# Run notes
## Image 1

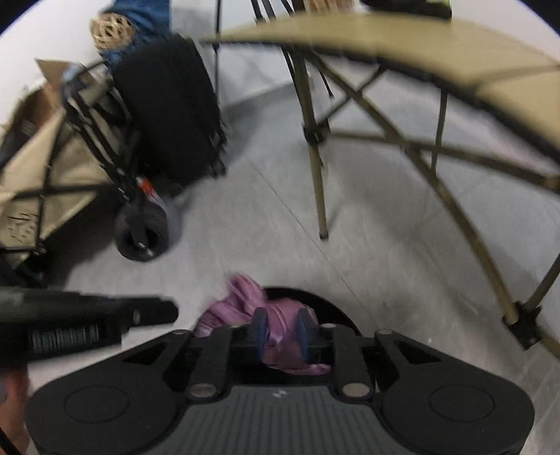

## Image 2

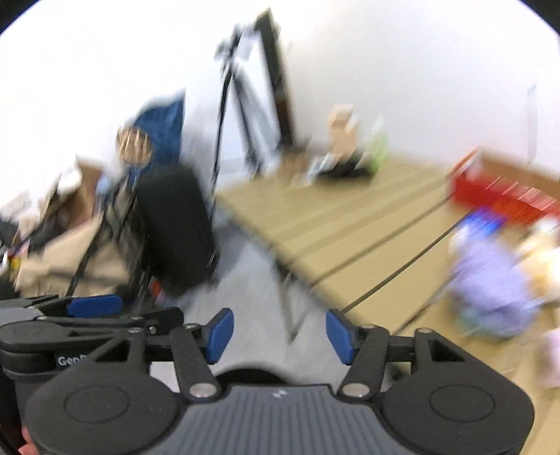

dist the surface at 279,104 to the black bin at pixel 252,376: 377.0 cm
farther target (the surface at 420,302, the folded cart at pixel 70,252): The folded cart at pixel 70,252
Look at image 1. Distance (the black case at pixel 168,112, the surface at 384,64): 74.4 cm
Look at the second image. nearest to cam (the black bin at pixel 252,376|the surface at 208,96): The black bin at pixel 252,376
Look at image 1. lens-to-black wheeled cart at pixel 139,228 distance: 63.7 cm
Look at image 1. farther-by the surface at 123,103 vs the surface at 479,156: 46.8 cm
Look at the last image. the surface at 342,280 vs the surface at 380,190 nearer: The surface at 342,280
